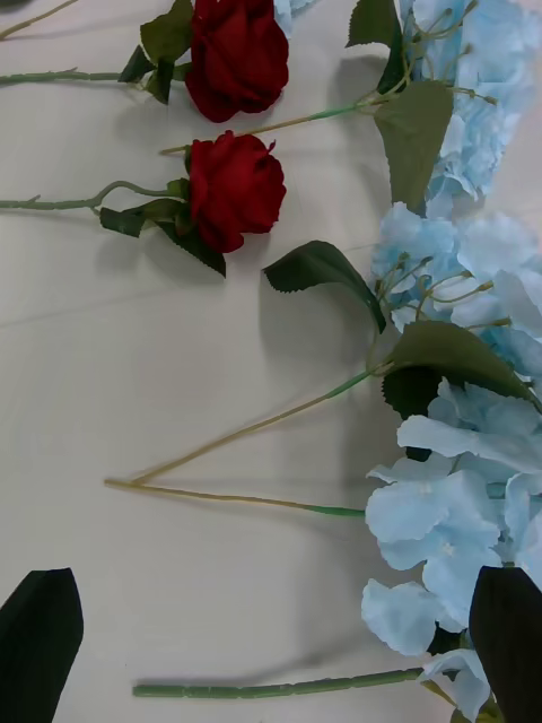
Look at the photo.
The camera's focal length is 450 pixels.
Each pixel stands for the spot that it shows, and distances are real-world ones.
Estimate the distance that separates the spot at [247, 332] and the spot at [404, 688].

24.2 centimeters

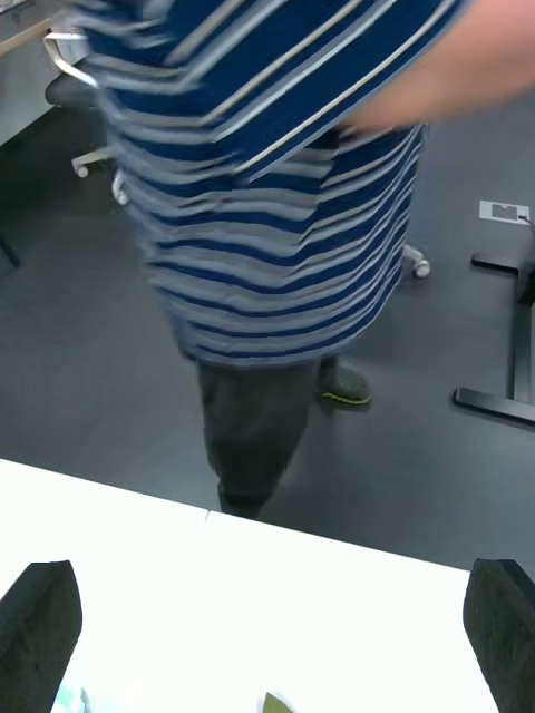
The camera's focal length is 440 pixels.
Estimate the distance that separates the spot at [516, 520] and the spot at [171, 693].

111.4 centimeters

